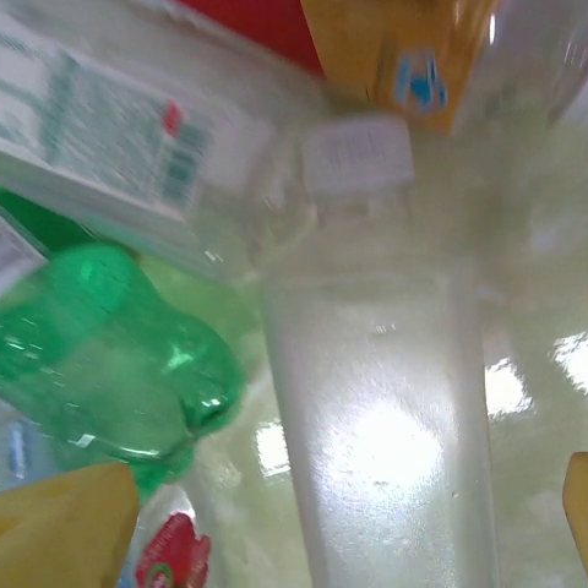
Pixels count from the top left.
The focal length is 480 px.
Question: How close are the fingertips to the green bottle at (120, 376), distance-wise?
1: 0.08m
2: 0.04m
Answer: 1: 0.08m

